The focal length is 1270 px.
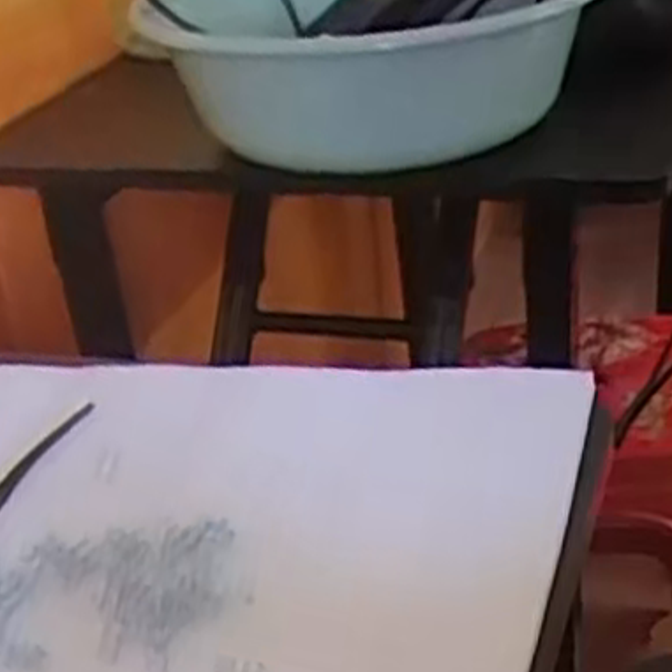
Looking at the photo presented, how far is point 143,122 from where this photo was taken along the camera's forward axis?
1.060 meters

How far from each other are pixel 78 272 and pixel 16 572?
0.507 metres

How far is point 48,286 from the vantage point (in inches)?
36.73

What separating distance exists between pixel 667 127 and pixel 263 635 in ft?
2.187

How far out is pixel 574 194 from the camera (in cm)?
76.1

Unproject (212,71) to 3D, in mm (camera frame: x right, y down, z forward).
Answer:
(-71, -151, 755)

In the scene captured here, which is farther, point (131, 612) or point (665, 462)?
point (665, 462)

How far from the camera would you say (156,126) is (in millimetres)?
1060

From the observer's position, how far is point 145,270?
1.205 meters

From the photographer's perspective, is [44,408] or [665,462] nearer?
[44,408]

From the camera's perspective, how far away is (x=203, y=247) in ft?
3.852

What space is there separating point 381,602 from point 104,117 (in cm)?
70.5

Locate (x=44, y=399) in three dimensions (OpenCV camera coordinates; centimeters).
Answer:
(-12.9, 2.8, 56.5)

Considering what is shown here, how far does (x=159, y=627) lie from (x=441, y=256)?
1.742 feet

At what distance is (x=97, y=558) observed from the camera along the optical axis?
44.9cm

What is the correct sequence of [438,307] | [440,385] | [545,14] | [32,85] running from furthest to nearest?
1. [32,85]
2. [438,307]
3. [545,14]
4. [440,385]

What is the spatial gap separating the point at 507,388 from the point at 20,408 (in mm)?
216

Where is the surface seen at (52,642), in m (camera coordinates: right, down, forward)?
(-0.094, 0.101, 0.414)

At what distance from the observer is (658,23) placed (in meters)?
0.919

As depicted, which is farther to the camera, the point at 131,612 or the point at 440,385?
the point at 440,385

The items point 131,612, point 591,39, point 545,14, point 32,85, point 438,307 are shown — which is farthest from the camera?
point 32,85

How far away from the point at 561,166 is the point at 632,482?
304 mm

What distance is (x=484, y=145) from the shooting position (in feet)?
2.806
